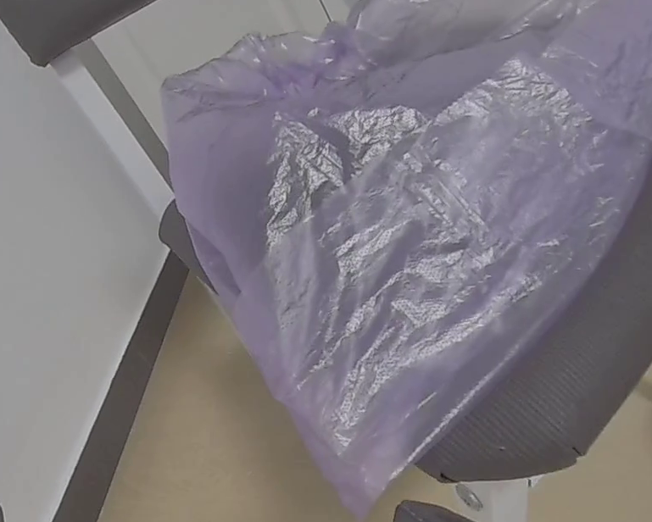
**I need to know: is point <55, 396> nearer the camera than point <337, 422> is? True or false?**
false

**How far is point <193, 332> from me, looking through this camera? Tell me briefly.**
The camera is separated from point <193, 332> by 966mm.

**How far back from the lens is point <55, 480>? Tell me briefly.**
Point <55, 480> appears at a camera distance of 570mm.

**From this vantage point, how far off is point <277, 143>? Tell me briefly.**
The depth of point <277, 143> is 160mm.

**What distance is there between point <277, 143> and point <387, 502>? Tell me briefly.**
Between point <277, 143> and point <387, 502>, the distance is 500mm.

